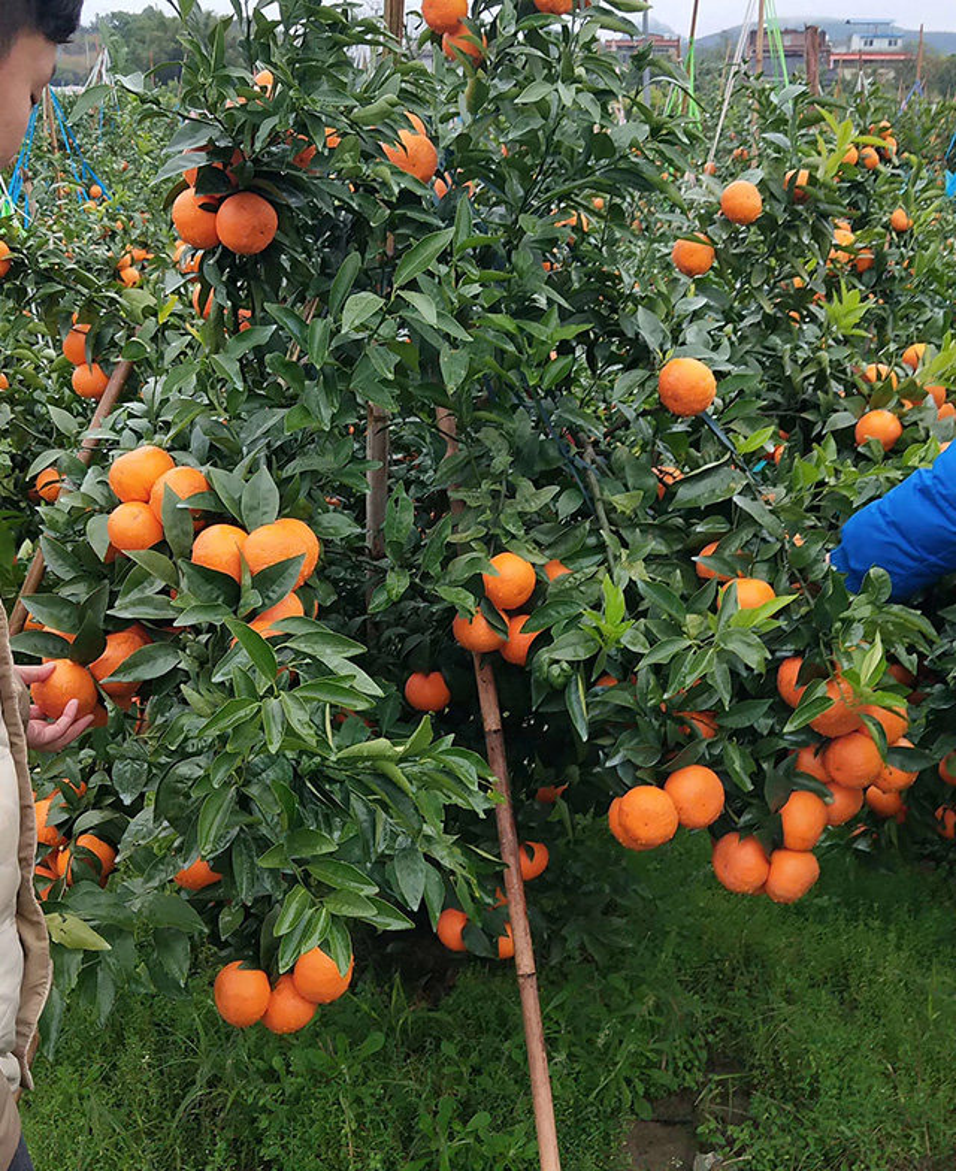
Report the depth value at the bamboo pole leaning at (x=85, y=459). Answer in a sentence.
The z-distance from the camera to the bamboo pole leaning at (x=85, y=459) is 2.11 m.
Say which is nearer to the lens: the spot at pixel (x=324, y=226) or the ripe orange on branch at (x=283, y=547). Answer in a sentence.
Comparing the spot at pixel (x=324, y=226) and the ripe orange on branch at (x=283, y=547), the smaller distance from the camera belongs to the ripe orange on branch at (x=283, y=547).
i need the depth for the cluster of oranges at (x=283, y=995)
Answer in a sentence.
The estimated depth of the cluster of oranges at (x=283, y=995) from the camera is 1.83 m.
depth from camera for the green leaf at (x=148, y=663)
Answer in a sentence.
From the viewpoint of this photo, the green leaf at (x=148, y=663) is 1.70 m away.
